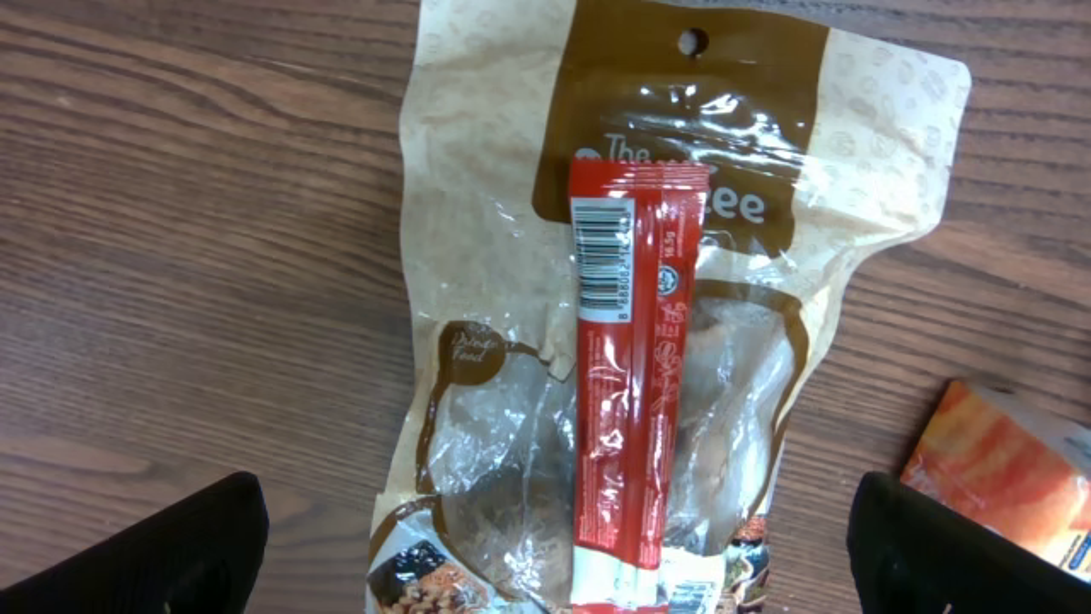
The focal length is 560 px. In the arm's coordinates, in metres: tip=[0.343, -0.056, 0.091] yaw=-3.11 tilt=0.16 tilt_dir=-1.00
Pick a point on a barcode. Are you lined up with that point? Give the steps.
Barcode: at (600, 214)
Where the gripper would land: (564, 348)
Offset right in the image ≈ 0.009 m
Offset up in the image ≈ 0.041 m
Image right, in the arm's axes = (cos(yaw), sin(yaw)) = (cos(-3.11), sin(-3.11)) = (-1.000, -0.032)
Image up, in the arm's axes = (-sin(yaw), cos(yaw)) = (0.032, -1.000)
Move = offset right × image right + offset up × image up = 0.009 × (-1.000, -0.032) + 0.041 × (0.032, -1.000) = (-0.008, -0.041) m
New position = tip + move = (0.343, -0.056) + (-0.008, -0.041) = (0.335, -0.097) m
Length of the move = √((-0.008)² + (-0.041)²) = 0.042 m
Lined up (within 0.02 m)? 0.042 ≥ 0.02, so no
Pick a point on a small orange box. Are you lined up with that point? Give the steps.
Small orange box: at (1001, 454)
Where the gripper would land: (564, 348)
Offset right in the image ≈ 0.125 m
Offset up in the image ≈ -0.025 m
Image right, in the arm's axes = (cos(yaw), sin(yaw)) = (cos(-3.11), sin(-3.11)) = (-1.000, -0.032)
Image up, in the arm's axes = (-sin(yaw), cos(yaw)) = (0.032, -1.000)
Move = offset right × image right + offset up × image up = 0.125 × (-1.000, -0.032) + (-0.025) × (0.032, -1.000) = (-0.126, 0.021) m
New position = tip + move = (0.343, -0.056) + (-0.126, 0.021) = (0.217, -0.035) m
Length of the move = √((-0.126)² + 0.021²) = 0.128 m
Lined up (within 0.02 m)? 0.128 ≥ 0.02, so no
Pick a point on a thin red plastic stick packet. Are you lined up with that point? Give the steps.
Thin red plastic stick packet: at (638, 202)
Where the gripper would land: (564, 348)
Offset right in the image ≈ 0.018 m
Offset up in the image ≈ 0.044 m
Image right, in the arm's axes = (cos(yaw), sin(yaw)) = (cos(-3.11), sin(-3.11)) = (-1.000, -0.032)
Image up, in the arm's axes = (-sin(yaw), cos(yaw)) = (0.032, -1.000)
Move = offset right × image right + offset up × image up = 0.018 × (-1.000, -0.032) + 0.044 × (0.032, -1.000) = (-0.017, -0.045) m
New position = tip + move = (0.343, -0.056) + (-0.017, -0.045) = (0.326, -0.101) m
Length of the move = √((-0.017)² + (-0.045)²) = 0.048 m
Lined up (within 0.02 m)? 0.048 ≥ 0.02, so no
